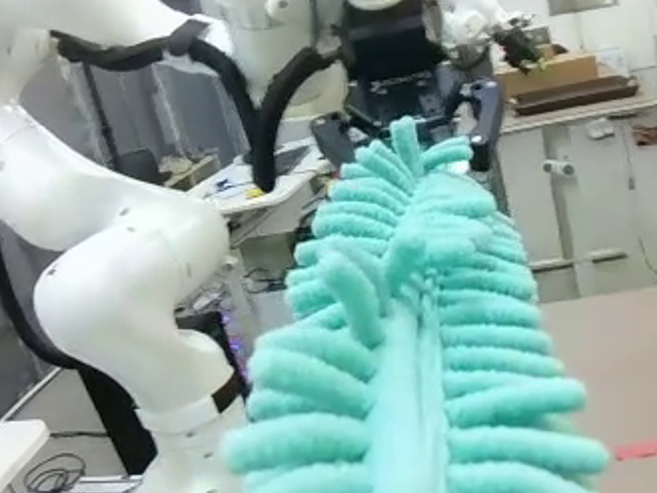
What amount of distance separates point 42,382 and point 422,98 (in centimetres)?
359.8

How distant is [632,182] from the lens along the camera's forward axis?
398.0 centimetres

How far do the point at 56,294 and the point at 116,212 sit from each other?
0.135 meters

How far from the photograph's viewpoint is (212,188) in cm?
256.7

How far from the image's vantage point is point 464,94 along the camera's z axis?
17.99 inches

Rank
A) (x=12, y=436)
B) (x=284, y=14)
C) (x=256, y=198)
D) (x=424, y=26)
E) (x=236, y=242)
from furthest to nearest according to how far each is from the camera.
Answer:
(x=236, y=242), (x=256, y=198), (x=12, y=436), (x=284, y=14), (x=424, y=26)

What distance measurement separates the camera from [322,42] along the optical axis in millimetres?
525

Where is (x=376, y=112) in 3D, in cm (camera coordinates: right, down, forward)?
(3.1, -8.8, 46.9)

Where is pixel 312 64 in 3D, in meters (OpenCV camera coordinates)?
(-0.013, -0.133, 0.516)

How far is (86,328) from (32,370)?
10.562 ft

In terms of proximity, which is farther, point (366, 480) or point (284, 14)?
point (284, 14)

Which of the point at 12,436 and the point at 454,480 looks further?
the point at 12,436

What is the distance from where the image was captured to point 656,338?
0.712m

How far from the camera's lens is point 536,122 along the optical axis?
1.942 meters

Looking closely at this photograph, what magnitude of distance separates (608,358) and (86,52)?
24.56 inches

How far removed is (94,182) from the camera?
749 millimetres

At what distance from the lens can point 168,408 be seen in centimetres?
74.1

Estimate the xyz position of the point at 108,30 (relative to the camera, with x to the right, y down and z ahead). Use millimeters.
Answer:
(-211, -206, 647)

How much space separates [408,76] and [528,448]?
1.325 ft

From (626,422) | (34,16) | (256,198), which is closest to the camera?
(626,422)

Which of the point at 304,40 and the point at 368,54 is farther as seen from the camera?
the point at 304,40

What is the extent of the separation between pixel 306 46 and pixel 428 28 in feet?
0.347

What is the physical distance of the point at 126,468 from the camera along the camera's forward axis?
238.4 centimetres
